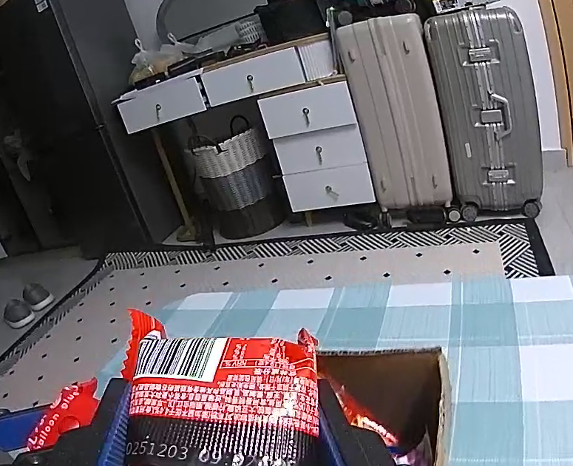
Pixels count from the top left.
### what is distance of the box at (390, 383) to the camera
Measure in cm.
29.2

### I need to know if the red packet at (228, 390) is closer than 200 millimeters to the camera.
Yes.

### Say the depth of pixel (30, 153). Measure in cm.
209.2

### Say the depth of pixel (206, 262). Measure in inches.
73.3

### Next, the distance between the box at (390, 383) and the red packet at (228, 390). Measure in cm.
21.6

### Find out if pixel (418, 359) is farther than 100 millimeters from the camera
Yes.

